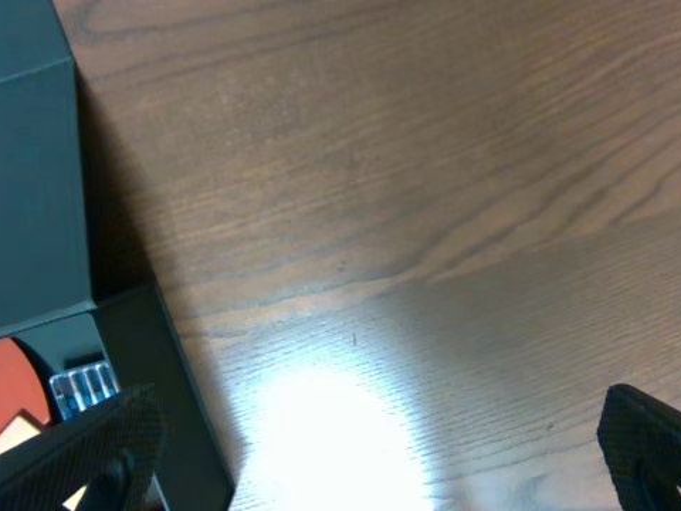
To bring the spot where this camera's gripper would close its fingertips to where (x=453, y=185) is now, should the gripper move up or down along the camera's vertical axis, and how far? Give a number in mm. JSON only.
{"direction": "up", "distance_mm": 86}

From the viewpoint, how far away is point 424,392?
35.8cm

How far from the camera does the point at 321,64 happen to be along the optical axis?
32.7cm

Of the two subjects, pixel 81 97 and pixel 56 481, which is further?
pixel 81 97

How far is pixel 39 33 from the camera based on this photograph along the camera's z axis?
334mm

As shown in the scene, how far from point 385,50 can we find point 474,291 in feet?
0.616

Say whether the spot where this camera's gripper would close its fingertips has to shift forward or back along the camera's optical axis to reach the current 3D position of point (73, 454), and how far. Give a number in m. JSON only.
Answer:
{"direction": "back", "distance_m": 0.020}

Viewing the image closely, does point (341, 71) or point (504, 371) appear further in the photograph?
point (504, 371)

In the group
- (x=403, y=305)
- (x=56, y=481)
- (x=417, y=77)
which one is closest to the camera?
(x=56, y=481)

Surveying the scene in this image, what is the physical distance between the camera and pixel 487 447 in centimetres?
36.2

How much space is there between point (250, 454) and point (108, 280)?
0.174m

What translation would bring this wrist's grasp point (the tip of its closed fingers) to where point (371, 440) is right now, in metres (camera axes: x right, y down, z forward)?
(0.017, 0.113, 0.271)

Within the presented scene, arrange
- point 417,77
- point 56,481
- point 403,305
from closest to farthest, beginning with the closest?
point 56,481 → point 417,77 → point 403,305

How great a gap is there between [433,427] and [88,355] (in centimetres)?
26.9

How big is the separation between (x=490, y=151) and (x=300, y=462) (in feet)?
0.928

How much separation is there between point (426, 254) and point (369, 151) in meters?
0.087

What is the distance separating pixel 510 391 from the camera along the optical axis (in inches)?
13.93

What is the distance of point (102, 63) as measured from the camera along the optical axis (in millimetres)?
335

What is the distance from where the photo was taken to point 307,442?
1.209 feet

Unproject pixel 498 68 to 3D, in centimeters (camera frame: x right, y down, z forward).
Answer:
(11.4, -13.4, 32.0)

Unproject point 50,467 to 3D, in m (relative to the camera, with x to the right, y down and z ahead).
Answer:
(-0.042, 0.031, 0.070)

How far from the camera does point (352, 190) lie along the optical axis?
1.109ft

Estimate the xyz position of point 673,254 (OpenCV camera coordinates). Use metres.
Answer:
(0.256, -0.001, 0.331)

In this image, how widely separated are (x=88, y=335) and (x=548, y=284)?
1.139 feet

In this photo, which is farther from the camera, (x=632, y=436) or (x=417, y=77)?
(x=417, y=77)

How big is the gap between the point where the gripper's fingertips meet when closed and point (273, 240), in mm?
262

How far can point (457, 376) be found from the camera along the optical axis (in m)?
0.354
